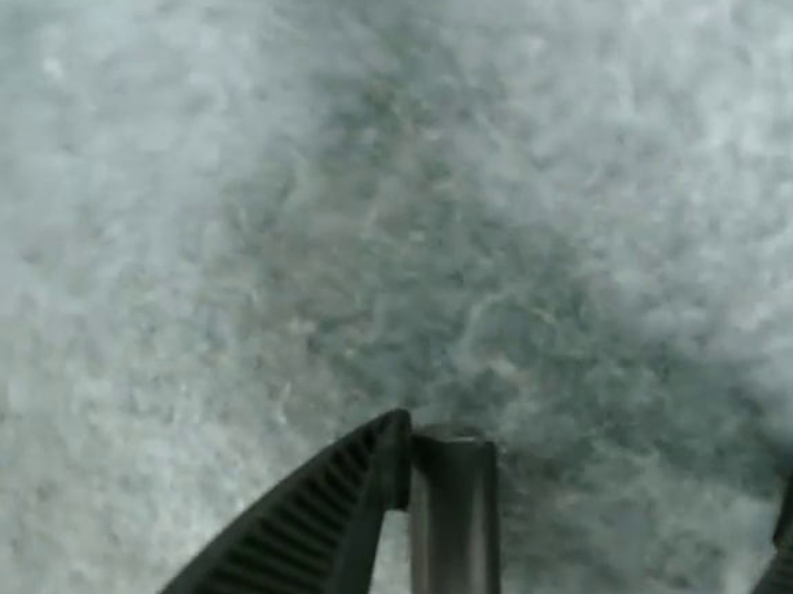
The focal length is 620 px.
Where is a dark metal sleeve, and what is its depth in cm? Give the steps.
Location: (454, 521)
Edges: (410, 522), (498, 519)
Size in pixels = √((498 − 410)² + (522 − 519)²) = 88 px
True size ≈ 1.7 cm
Distance = focal length × true size ÷ size in pixels = 620 × 1.7 ÷ 88 = 12.0 cm
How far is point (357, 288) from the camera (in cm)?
13.6
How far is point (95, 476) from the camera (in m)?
0.159
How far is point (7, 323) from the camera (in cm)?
16.6
